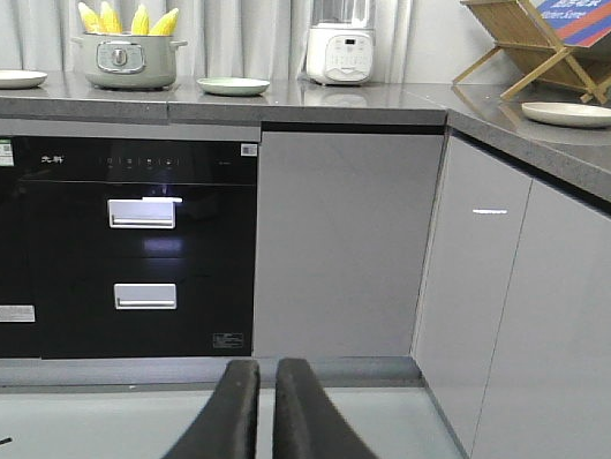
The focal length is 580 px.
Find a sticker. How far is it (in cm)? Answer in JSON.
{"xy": [7, 314], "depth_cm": 155.1}
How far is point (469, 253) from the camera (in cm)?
128.7
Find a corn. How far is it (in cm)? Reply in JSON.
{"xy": [166, 25], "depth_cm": 152.1}
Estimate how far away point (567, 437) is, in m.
0.919
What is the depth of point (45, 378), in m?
1.647
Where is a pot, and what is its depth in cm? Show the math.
Location: (117, 60)
Edges: (81, 61), (174, 61)
Apparent span = 174 - 81 = 93 px
Physical span ≈ 23.5 cm
Depth = focal length × physical span / apparent span = 580 × 23.5 / 93 = 146.6 cm
